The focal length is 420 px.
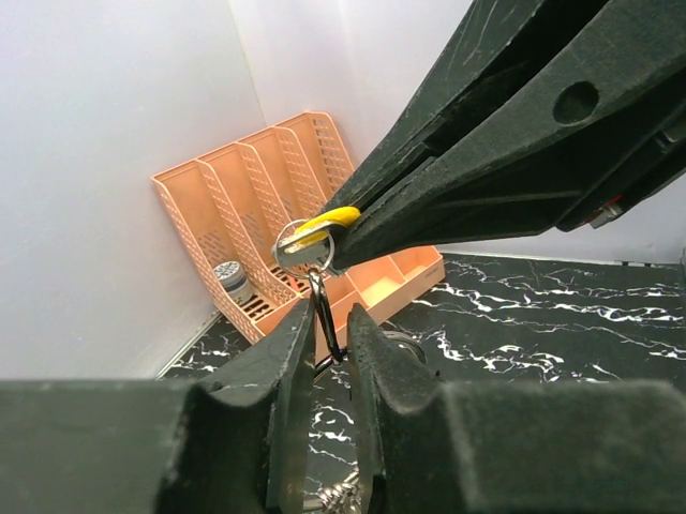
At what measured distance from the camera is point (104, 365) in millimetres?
650

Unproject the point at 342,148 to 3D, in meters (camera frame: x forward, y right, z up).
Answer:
(0.789, 0.014, 0.210)

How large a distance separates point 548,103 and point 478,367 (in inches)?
20.37

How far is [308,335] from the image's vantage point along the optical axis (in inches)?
4.42

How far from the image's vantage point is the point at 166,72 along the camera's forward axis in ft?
2.293

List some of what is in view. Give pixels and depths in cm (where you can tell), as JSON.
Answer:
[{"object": "thin silver keyring", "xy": [302, 248]}, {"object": "orange divided organizer", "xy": [268, 203], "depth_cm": 78.0}]

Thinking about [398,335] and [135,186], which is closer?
[398,335]

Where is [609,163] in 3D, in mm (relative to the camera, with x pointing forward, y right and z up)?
(107, 71, 25)

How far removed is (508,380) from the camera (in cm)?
52.3

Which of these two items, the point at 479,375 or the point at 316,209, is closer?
the point at 479,375

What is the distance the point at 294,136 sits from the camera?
0.756m

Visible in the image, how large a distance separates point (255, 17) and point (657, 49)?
2.717 feet

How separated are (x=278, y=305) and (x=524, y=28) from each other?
0.701 m

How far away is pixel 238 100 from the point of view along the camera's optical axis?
2.719 feet

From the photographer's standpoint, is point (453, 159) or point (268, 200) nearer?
point (453, 159)

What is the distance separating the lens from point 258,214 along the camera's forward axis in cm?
82.5

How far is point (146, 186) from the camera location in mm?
695

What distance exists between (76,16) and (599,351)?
2.739 feet
